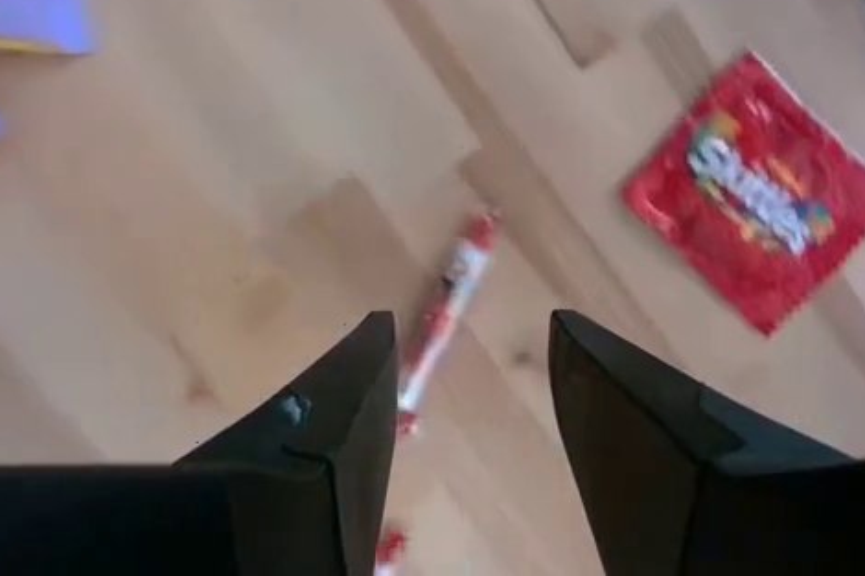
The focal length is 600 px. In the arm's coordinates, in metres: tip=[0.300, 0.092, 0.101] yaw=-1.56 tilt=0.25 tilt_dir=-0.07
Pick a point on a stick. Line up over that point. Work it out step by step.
Stick: at (444, 315)
Where the gripper would land: (454, 258)
Error right in the image ~ -0.003 m
Error up in the image ~ -0.022 m
Image right, in the arm's axes = (cos(yaw), sin(yaw)) = (cos(-1.56), sin(-1.56)) = (0.011, -1.000)
Image up, in the arm's axes = (-sin(yaw), cos(yaw)) = (1.000, 0.011)
Move = error right * image right + error up * image up = -0.003 * (0.011, -1.000) + (-0.022) * (1.000, 0.011) = (-0.022, 0.003) m
Target = tip + move = (0.300, 0.092) + (-0.022, 0.003) = (0.278, 0.095) m
Length of the move = sqrt((-0.022)**2 + 0.003**2) = 0.022 m
Lined up to begin with (within 0.02 m)? 0.022 >= 0.02, so no
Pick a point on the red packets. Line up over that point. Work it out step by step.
Red packets: at (761, 192)
Where the gripper would land: (454, 258)
Error right in the image ~ 0.115 m
Error up in the image ~ 0.024 m
Image right, in the arm's axes = (cos(yaw), sin(yaw)) = (cos(-1.56), sin(-1.56)) = (0.011, -1.000)
Image up, in the arm's axes = (-sin(yaw), cos(yaw)) = (1.000, 0.011)
Move = error right * image right + error up * image up = 0.115 * (0.011, -1.000) + 0.024 * (1.000, 0.011) = (0.025, -0.115) m
Target = tip + move = (0.300, 0.092) + (0.025, -0.115) = (0.325, -0.023) m
Length of the move = sqrt(0.025**2 + (-0.115)**2) = 0.118 m
Lined up to begin with (within 0.02 m)? 0.118 >= 0.02, so no
